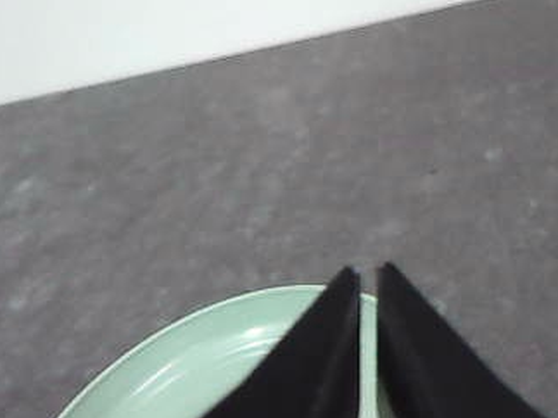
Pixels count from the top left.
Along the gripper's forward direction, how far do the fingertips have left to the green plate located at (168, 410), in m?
about 0.200 m
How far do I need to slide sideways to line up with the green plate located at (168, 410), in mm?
left by 97 mm
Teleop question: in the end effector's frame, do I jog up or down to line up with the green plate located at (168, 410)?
down
